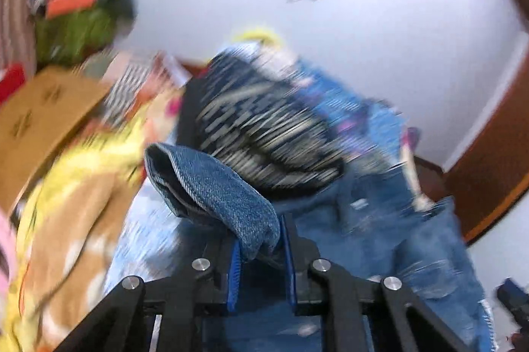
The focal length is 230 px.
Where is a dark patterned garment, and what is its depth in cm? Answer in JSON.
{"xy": [252, 123], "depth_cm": 27.7}
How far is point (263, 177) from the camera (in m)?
0.31
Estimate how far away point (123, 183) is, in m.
0.30
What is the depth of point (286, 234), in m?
0.10
